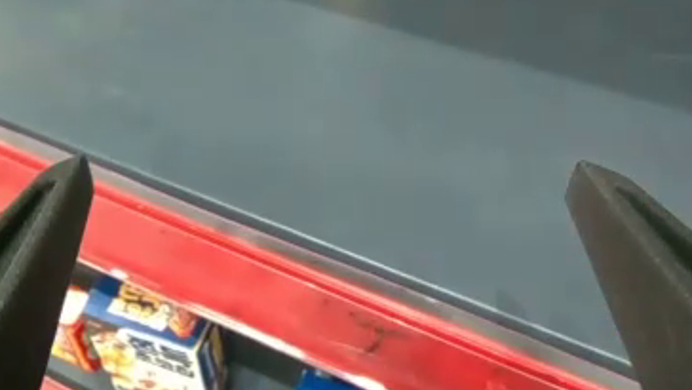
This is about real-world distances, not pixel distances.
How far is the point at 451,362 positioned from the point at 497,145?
9.8 centimetres

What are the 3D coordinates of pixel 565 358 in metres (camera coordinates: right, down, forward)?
(0.076, 0.057, 0.223)

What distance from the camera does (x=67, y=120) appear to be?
26.6 cm

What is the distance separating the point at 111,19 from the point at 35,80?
54 millimetres

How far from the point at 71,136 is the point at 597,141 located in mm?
231

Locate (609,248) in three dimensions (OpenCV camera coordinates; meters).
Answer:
(0.046, 0.009, 0.113)

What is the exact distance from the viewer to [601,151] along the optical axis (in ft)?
0.931

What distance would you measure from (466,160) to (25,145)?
0.189 m

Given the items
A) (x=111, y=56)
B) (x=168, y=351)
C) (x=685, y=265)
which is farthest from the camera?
(x=168, y=351)

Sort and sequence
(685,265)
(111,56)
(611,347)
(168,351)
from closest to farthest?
(685,265) → (611,347) → (111,56) → (168,351)

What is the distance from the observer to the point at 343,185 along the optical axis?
258 mm

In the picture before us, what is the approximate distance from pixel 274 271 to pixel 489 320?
8.1cm

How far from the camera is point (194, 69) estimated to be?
0.961 ft

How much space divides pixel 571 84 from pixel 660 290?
230 millimetres

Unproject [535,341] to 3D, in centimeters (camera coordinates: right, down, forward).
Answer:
(6.6, 5.1, 22.5)

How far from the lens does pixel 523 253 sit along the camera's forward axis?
0.805ft

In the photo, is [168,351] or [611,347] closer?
[611,347]

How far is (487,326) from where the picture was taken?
0.750 ft

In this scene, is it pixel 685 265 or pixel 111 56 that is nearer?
pixel 685 265

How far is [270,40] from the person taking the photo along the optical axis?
1.017ft

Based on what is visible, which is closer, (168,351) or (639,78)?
(639,78)

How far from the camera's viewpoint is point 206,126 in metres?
0.271

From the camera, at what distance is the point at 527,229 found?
253 millimetres
